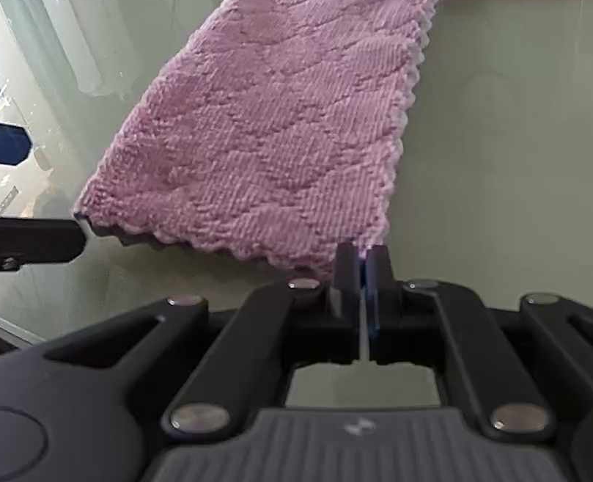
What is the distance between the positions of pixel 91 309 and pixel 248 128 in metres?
0.086

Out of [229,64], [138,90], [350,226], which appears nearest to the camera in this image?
[350,226]

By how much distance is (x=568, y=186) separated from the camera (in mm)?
176

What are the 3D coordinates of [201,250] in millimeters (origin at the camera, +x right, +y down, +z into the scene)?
(-29, 3, 163)

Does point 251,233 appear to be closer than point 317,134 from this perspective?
Yes

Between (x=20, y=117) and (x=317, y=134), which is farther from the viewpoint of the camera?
(x=20, y=117)

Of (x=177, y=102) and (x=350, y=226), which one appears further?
(x=177, y=102)

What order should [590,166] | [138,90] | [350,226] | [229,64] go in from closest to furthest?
[350,226] < [590,166] < [229,64] < [138,90]

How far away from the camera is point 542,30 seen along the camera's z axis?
0.236 m

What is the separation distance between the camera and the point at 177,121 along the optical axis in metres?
0.189

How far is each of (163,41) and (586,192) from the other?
239 mm

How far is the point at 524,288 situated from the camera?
0.157 meters

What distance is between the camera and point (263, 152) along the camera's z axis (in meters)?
0.179

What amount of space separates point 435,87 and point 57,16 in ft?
0.958

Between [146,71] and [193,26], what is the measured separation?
46 mm

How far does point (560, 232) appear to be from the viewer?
0.166 m

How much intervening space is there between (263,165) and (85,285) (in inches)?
3.20

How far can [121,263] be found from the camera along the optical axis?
18.7 cm

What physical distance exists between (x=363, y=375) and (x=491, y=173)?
0.090 metres

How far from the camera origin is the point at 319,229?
15.7 centimetres

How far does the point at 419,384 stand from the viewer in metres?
0.145

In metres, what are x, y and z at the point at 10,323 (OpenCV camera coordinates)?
(-0.109, 0.036, 0.186)

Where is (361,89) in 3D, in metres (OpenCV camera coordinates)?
(0.024, -0.055, 0.191)
